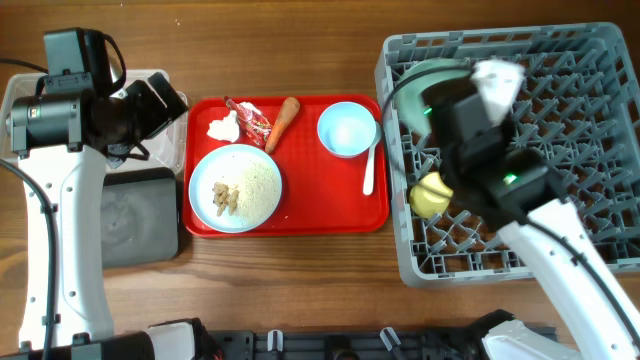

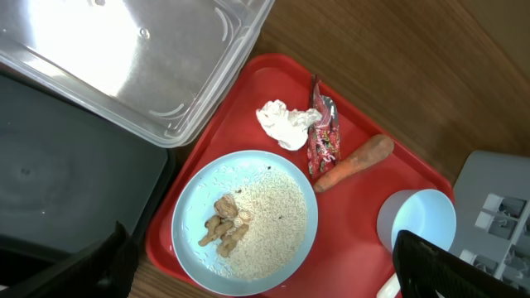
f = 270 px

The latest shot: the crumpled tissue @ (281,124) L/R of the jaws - Right
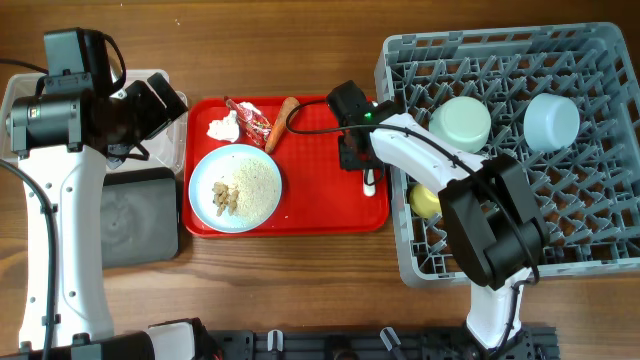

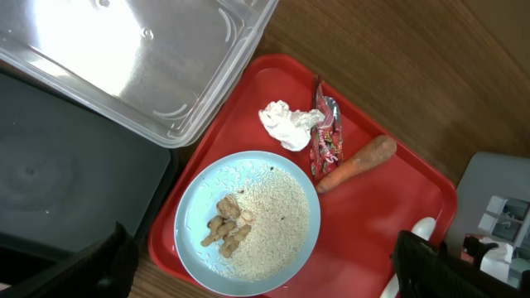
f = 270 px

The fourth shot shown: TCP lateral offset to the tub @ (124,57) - 155 millimetres to the left
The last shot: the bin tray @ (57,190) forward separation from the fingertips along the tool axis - 167 millimetres
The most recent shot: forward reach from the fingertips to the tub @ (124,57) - 239 millimetres
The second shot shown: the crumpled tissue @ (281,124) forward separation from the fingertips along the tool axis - 237 millimetres
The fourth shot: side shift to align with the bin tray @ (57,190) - 223 millimetres to the left
